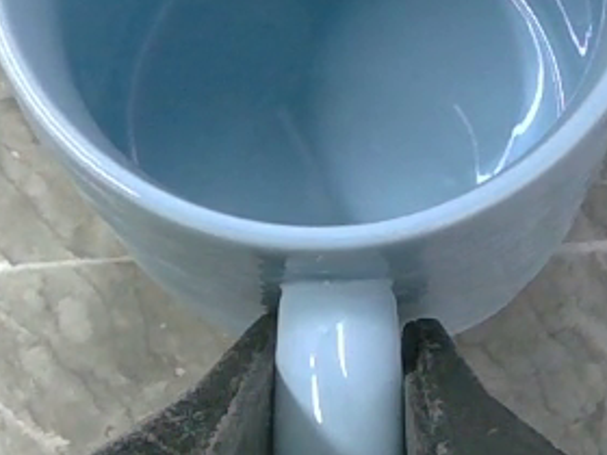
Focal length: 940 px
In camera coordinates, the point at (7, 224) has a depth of 0.213 m.
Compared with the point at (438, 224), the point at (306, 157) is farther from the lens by 0.067 m.
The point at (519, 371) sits 0.197 m from the camera.
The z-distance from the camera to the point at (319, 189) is 0.178 m.
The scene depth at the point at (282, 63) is 0.183 m.
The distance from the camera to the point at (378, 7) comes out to 0.182 m.
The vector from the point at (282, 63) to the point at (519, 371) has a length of 0.081 m.
